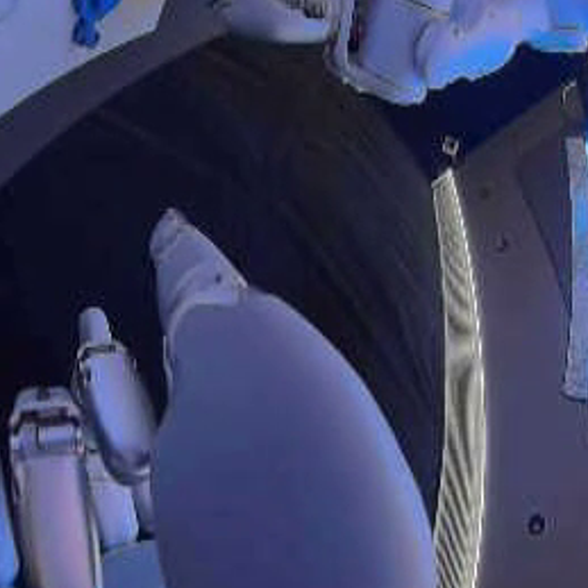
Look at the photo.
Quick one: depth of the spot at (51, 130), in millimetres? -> 265 millimetres
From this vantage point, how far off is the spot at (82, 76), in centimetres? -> 26.6 centimetres
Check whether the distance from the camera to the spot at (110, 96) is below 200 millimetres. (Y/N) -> N
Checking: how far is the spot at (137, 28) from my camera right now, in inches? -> 11.9 inches
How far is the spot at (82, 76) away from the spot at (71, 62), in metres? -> 0.048 metres
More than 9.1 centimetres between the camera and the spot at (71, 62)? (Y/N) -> Y
